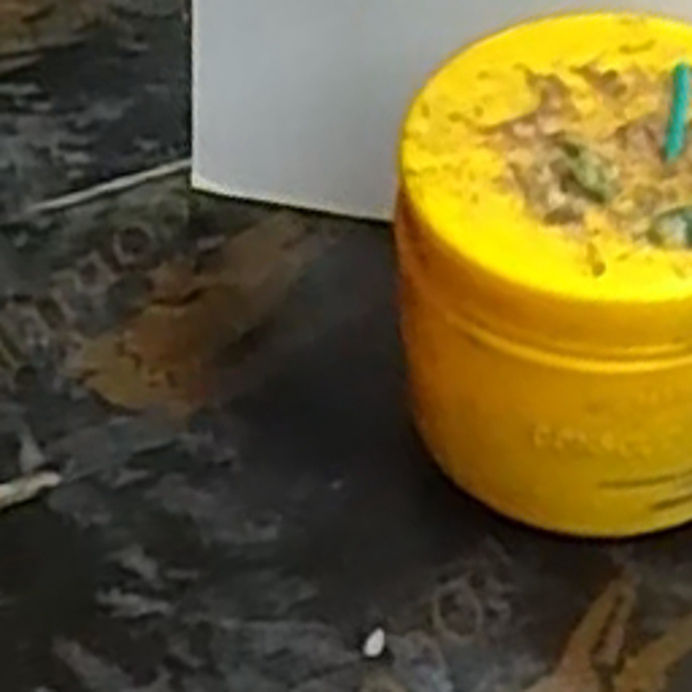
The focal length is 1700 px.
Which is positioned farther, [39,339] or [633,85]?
[39,339]

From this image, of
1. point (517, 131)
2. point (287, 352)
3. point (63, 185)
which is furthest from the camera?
point (63, 185)

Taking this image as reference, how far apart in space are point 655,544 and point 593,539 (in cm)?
1.5

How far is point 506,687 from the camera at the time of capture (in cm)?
38.1

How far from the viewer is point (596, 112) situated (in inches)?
14.34

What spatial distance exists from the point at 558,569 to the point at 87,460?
0.121m

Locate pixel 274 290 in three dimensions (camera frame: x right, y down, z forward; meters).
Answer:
(-0.019, -0.015, 0.464)

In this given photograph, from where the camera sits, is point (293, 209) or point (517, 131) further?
point (293, 209)

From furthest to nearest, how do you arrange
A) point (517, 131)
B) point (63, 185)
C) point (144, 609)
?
point (63, 185)
point (144, 609)
point (517, 131)

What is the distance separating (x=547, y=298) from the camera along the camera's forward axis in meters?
0.338

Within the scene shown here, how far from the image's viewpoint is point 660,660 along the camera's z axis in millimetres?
381

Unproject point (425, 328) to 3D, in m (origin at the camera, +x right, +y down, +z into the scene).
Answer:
(0.017, -0.004, 0.372)

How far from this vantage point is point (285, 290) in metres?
0.464

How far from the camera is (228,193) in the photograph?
48.8cm

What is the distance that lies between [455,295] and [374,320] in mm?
99

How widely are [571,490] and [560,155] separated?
0.076m

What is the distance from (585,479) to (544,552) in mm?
33

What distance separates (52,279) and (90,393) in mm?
43

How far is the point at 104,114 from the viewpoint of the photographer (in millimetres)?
518

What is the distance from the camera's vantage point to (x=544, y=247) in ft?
1.122

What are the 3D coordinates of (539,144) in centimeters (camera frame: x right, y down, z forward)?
(4.1, -4.3, 35.9)

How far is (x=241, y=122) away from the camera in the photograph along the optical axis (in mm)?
471

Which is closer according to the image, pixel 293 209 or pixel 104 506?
pixel 104 506
